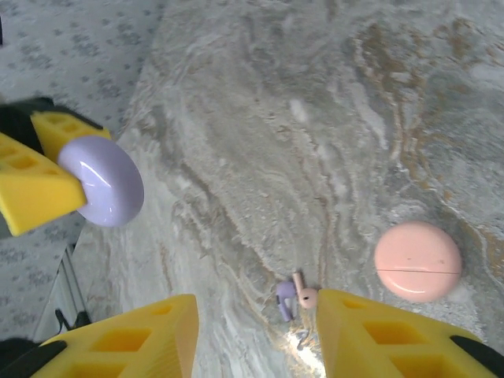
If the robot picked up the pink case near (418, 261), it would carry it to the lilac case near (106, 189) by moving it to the left in the frame.
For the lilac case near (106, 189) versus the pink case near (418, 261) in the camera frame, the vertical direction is up.
